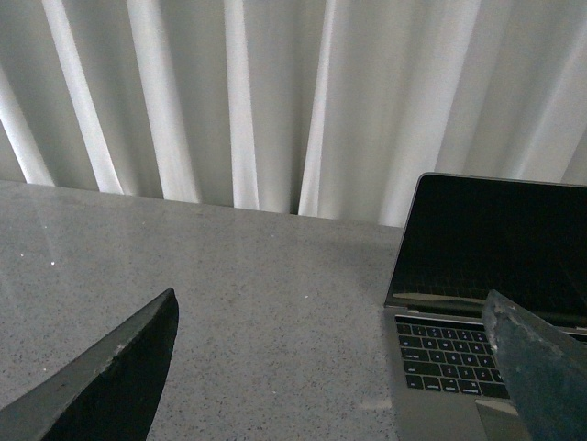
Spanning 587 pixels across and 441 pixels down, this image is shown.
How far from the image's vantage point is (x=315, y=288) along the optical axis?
0.524 m

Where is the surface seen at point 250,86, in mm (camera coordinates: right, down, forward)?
(-64, -210, 550)

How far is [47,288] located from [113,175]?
270 millimetres

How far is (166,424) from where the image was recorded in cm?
34.3

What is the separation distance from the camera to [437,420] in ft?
1.178

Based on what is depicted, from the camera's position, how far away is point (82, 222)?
2.083 feet

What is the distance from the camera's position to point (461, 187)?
0.370 m

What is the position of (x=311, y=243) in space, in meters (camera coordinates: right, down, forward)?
(0.031, 0.029, 0.618)

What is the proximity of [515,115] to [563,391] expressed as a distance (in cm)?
61.0

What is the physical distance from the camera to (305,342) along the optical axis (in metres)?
0.439

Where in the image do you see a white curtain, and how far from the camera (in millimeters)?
(228, 101), 583 millimeters

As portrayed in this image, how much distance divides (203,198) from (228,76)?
0.812ft

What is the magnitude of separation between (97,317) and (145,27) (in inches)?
16.28

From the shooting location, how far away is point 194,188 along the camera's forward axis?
2.274 ft

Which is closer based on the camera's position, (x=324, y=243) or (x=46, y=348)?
(x=46, y=348)

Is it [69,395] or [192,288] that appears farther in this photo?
[192,288]

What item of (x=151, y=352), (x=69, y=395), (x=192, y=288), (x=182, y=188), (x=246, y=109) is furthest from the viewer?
(x=182, y=188)

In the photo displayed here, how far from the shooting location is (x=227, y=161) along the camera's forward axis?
2.200ft

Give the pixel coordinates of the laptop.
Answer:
[459, 357]
